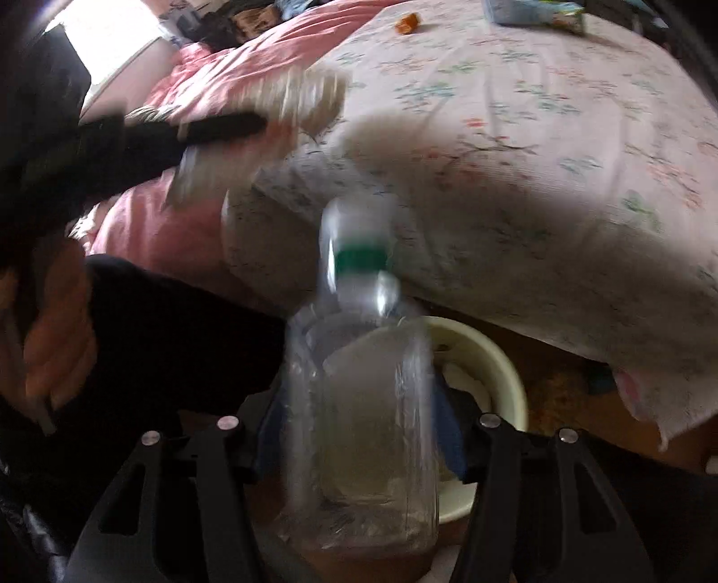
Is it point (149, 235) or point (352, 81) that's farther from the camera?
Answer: point (149, 235)
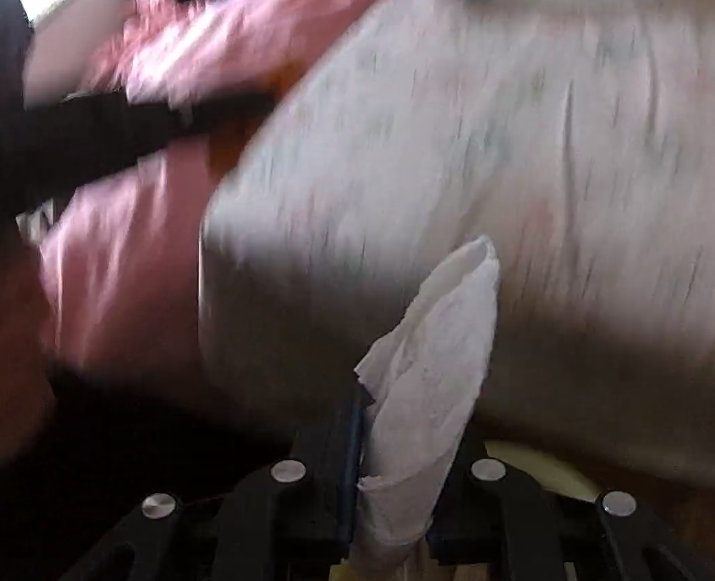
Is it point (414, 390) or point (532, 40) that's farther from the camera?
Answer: point (532, 40)
